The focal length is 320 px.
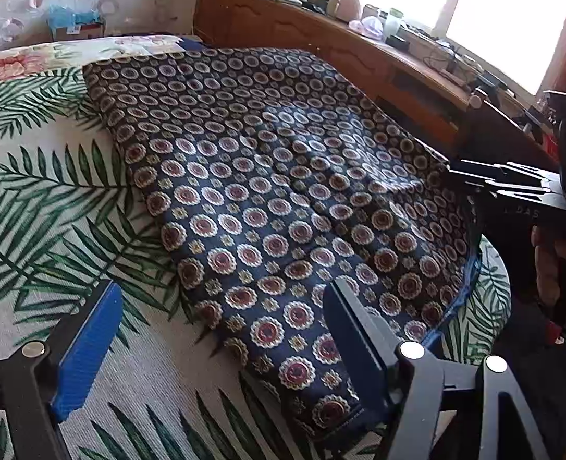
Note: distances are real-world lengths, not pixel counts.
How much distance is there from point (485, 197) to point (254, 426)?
26.6 cm

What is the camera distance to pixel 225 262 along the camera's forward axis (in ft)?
0.541

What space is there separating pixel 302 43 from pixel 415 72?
0.587 m

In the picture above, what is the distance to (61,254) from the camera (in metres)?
0.144

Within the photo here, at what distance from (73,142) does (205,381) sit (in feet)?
0.658

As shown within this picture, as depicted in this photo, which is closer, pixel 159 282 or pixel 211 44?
pixel 159 282

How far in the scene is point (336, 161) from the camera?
0.258 meters

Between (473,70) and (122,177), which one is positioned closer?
(122,177)

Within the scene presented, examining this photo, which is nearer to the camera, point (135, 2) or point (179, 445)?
point (179, 445)

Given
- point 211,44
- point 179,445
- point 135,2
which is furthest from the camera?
point 211,44

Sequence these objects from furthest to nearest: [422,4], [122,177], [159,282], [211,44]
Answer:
[211,44] > [422,4] > [122,177] > [159,282]

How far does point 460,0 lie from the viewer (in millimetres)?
1121

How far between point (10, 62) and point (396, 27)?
67.71 inches

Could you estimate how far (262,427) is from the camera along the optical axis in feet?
0.419

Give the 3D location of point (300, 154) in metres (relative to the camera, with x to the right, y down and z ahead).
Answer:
(0.015, -0.059, 0.252)

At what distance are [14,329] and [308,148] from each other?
0.239 meters

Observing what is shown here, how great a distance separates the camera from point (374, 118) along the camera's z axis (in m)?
0.334

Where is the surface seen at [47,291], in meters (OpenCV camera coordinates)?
(-0.116, 0.034, 0.129)

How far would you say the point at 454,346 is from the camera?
19.5cm

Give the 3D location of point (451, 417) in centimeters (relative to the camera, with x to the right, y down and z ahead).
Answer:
(11.1, 11.6, 15.6)

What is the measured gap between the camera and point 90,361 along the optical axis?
75 mm

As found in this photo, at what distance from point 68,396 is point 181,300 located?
0.099 m

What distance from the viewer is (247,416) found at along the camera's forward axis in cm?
12.9
